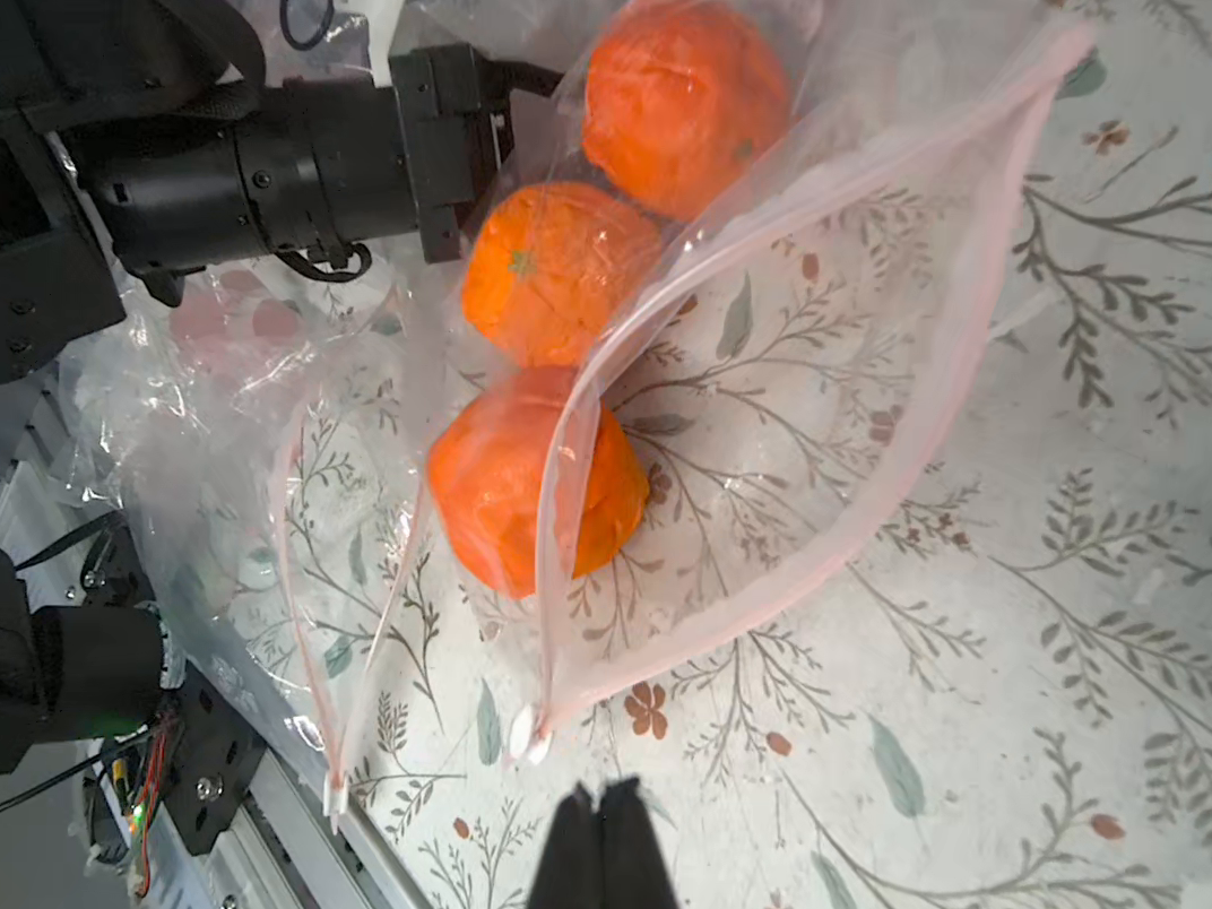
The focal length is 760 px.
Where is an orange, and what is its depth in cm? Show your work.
Location: (684, 86)
Edges: (600, 168), (753, 25)
Apparent span = √((753 - 600)² + (168 - 25)²) = 209 px
Real span ≈ 6.7 cm
Distance = focal length · real span / apparent span = 760 · 6.7 / 209 = 24.4 cm
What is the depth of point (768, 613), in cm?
24.6
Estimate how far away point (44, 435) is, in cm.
58.1
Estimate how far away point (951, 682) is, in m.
0.22
